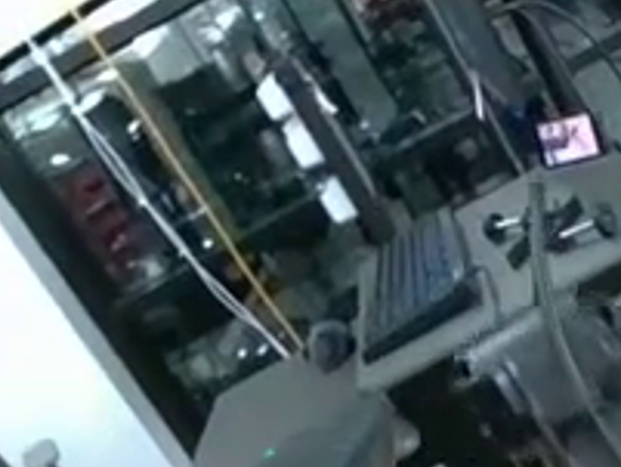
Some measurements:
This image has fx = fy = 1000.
Query: Say which is nearer to the lens: the surface at (23, 347) or the surface at (437, 332).
Result: The surface at (437, 332).
Query: What is the distance between the surface at (94, 419) and the surface at (125, 230), measured point to point?
Result: 0.74 meters.
Query: What's the z-distance of the surface at (125, 230) from the camera?
Result: 3.98 meters.
Query: Work out how far the surface at (94, 419) is from the camera's viewpoint.
Result: 3.61 meters.
Query: What's the distance from my viewpoint to the surface at (254, 276)?
Result: 3.89 meters.
